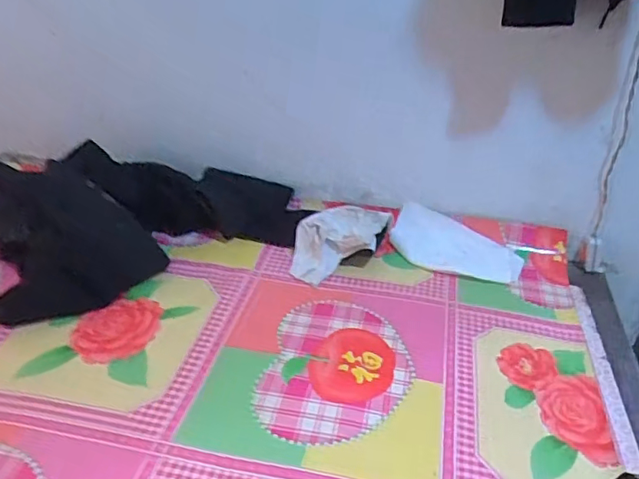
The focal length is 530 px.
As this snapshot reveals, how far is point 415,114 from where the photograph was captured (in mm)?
870

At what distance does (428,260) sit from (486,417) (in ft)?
1.02

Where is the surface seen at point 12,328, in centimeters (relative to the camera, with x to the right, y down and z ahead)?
(-40.2, 11.8, 71.5)

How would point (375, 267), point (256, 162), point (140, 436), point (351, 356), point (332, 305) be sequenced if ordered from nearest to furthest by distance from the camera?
1. point (140, 436)
2. point (351, 356)
3. point (332, 305)
4. point (375, 267)
5. point (256, 162)

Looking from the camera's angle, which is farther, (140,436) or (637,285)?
(637,285)

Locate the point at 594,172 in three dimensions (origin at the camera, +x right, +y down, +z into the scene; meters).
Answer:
(0.461, -0.113, 0.881)

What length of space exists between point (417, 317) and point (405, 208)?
22.4cm

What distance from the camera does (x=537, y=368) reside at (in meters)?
0.66

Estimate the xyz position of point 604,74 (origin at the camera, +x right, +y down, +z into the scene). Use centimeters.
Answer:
(40.1, -23.1, 73.7)

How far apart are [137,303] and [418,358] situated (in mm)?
398

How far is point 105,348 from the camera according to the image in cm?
68.8

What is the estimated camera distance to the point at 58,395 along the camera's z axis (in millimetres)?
623

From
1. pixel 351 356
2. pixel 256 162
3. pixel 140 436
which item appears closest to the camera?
pixel 140 436

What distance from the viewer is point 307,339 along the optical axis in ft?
2.29

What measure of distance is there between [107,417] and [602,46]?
76.4 centimetres

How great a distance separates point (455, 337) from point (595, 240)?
1.038 ft

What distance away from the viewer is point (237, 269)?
82.7 cm

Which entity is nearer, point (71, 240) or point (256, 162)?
point (71, 240)

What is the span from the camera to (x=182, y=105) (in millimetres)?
914

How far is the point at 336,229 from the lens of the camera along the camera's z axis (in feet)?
2.73

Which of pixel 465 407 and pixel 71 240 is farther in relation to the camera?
pixel 71 240

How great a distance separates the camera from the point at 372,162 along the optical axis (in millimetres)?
1003

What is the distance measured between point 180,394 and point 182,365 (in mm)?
43
